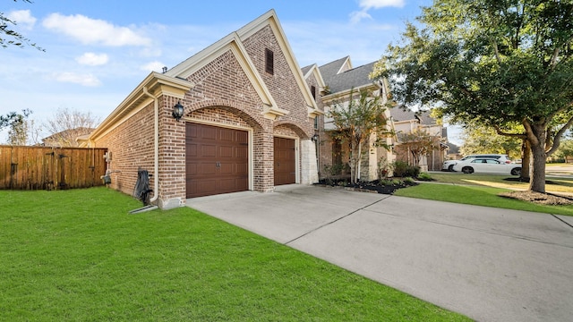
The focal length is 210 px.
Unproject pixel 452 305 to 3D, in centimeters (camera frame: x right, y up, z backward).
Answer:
(164, -143, -210)

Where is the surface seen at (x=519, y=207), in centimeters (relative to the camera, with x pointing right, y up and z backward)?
(665, -134, -604)

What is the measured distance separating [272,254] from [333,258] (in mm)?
866

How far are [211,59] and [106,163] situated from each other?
764cm

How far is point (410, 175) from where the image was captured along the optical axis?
48.1 feet

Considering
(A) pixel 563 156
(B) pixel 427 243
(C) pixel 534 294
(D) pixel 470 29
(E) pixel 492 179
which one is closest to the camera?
(C) pixel 534 294

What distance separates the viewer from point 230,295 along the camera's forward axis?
2.15 meters

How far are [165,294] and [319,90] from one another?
12.1m

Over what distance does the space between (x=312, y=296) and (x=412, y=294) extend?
1.08 metres

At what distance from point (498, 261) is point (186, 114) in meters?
6.89

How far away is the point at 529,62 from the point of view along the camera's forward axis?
6305 mm

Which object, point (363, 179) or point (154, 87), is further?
point (363, 179)

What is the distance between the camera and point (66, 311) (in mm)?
1901

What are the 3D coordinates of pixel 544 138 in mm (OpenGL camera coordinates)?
(9749, 862, -7992)

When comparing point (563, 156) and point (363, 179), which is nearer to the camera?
point (363, 179)

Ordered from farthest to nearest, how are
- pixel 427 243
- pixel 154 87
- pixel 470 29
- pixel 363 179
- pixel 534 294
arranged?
pixel 363 179 → pixel 470 29 → pixel 154 87 → pixel 427 243 → pixel 534 294

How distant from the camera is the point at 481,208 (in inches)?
236

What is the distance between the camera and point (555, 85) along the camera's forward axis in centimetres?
600

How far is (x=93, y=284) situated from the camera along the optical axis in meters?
2.29

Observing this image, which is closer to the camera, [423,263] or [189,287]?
[189,287]

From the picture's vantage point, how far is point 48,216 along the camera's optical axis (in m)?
4.56

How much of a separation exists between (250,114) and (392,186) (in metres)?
7.18

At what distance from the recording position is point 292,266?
273 cm
